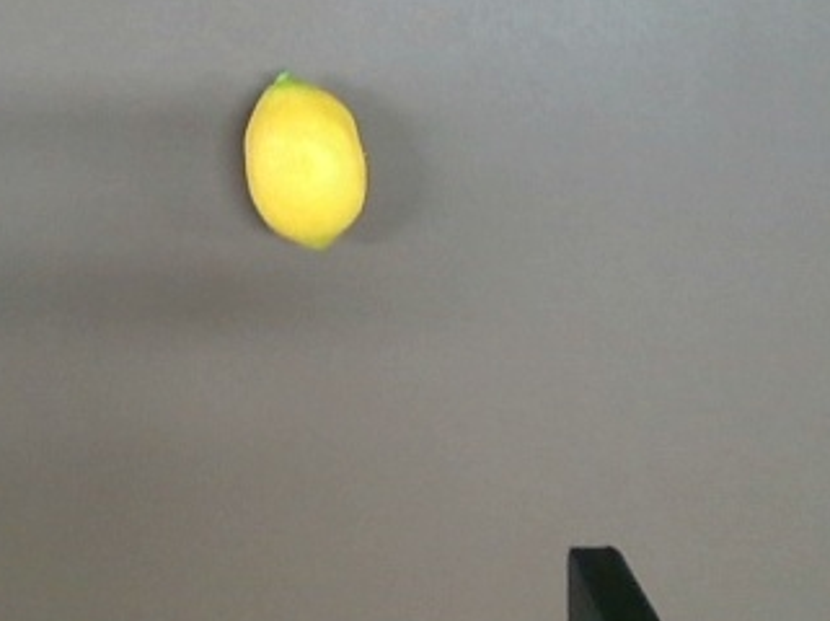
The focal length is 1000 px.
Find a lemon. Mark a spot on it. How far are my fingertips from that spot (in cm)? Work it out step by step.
Where the fingertips would meet: pixel (277, 562), depth ≈ 16.4 cm
Lemon: pixel (306, 161), depth ≈ 49.1 cm
Ahead = object depth - fingertip depth = 49.1 - 16.4 = 32.7 cm
Right of the fingertips ≈ -0.7 cm
Down from the fingertips ≈ -7.8 cm
Total distance = √(ahead² + right² + down²) = √(32.7² + (-0.7)² + (-7.8)²) = 33.6 cm
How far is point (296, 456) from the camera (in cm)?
57.2
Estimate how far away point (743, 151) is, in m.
0.534
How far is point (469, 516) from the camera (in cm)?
57.5
